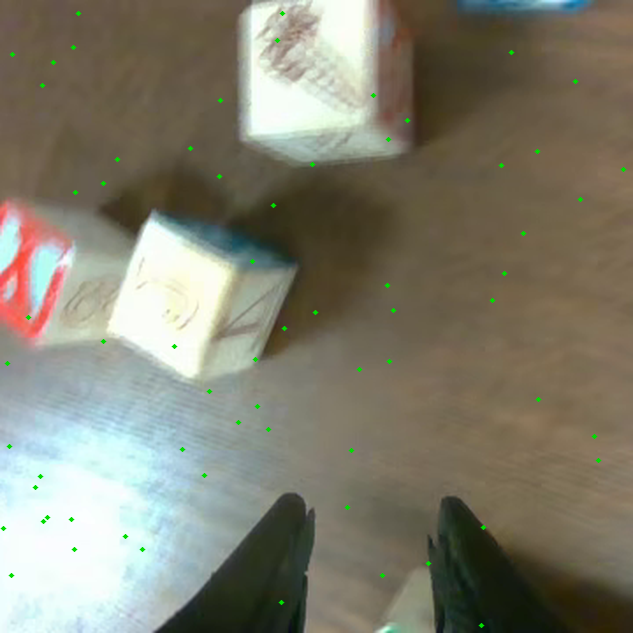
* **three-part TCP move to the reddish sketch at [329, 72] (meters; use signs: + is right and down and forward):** (-0.008, -0.068, 0.060)
